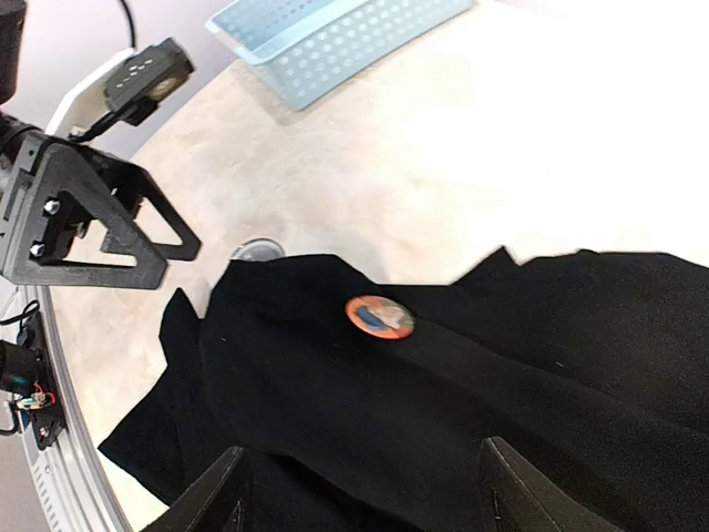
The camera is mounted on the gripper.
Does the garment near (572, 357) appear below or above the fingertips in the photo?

above

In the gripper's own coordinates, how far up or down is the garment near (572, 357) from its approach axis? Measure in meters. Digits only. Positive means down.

0.053

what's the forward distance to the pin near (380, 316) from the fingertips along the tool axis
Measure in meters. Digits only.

0.144

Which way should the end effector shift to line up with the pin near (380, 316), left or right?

right

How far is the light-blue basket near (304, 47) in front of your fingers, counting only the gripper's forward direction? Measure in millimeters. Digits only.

312

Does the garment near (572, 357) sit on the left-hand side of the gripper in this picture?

no

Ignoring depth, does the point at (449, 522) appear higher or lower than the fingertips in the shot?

lower

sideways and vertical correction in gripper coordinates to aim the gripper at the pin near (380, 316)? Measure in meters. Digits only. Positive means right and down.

[0.015, 0.044]

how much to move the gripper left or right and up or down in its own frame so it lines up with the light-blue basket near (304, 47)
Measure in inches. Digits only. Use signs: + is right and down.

[-2.0, -5.7]

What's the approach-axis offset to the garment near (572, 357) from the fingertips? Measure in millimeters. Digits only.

102

